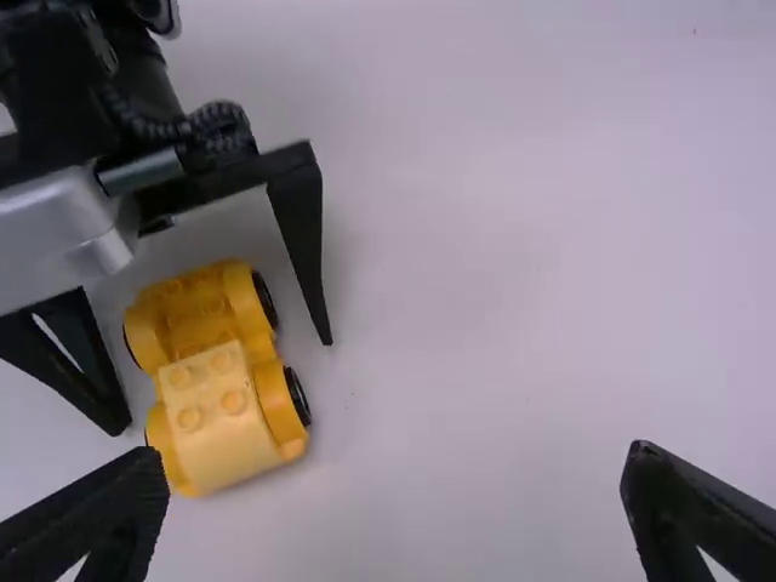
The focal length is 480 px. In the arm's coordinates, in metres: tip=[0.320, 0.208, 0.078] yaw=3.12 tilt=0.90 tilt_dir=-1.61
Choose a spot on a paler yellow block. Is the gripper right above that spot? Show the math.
Paler yellow block: pixel (230, 415)
Where the gripper would land: (386, 498)
Error right in the image ≈ -0.058 m
Error up in the image ≈ 0.026 m
Image right, in the arm's axes = (cos(yaw), sin(yaw)) = (cos(3.12), sin(3.12)) = (-1.000, 0.022)
Image up, in the arm's axes = (-sin(yaw), cos(yaw)) = (-0.022, -1.000)
Move = error right * image right + error up * image up = -0.058 * (-1.000, 0.022) + 0.026 * (-0.022, -1.000) = (0.057, -0.027) m
New position = tip + move = (0.320, 0.208) + (0.057, -0.027) = (0.377, 0.181) m
Length of the move = sqrt(0.057^2 + (-0.027)^2) = 0.063 m
Lined up (within 0.02 m)? 0.063 >= 0.02, so no
